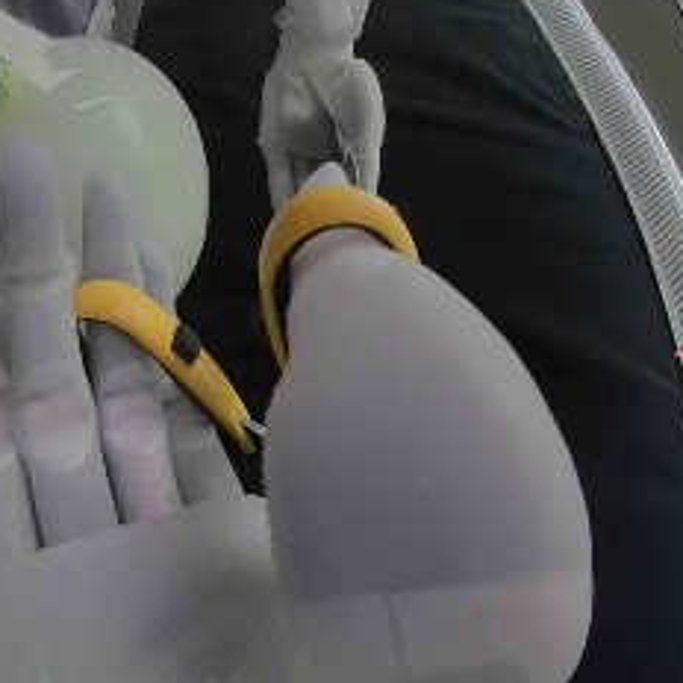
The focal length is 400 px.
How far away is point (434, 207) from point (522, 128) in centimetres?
55.9

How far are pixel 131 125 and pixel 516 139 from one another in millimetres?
1418

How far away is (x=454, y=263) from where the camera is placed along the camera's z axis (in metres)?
1.062

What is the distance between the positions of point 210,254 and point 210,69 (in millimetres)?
520

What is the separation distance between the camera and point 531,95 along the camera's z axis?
1.387m

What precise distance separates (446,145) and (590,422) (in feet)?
2.589

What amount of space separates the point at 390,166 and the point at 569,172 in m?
0.752

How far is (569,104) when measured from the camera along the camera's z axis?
4.728 ft

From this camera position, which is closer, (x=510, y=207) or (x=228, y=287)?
(x=228, y=287)

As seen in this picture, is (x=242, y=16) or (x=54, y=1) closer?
(x=54, y=1)

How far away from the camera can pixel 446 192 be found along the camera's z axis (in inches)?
44.23

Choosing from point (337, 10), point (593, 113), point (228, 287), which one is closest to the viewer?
point (337, 10)

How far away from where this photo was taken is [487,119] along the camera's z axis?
1271 millimetres

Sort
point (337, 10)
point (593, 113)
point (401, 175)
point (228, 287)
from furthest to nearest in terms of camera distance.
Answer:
1. point (593, 113)
2. point (401, 175)
3. point (228, 287)
4. point (337, 10)

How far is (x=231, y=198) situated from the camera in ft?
2.959

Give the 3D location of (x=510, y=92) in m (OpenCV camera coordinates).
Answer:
(0.679, -0.740, 1.356)

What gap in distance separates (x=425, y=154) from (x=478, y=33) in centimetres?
70.9

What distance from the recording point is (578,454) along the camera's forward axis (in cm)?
99.3

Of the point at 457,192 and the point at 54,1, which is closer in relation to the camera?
the point at 54,1

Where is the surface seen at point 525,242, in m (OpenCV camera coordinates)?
(0.574, -0.232, 1.158)

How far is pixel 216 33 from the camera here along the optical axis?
104.9 centimetres

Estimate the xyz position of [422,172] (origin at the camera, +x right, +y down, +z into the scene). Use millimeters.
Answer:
(247, -391, 1120)

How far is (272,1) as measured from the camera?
1152mm
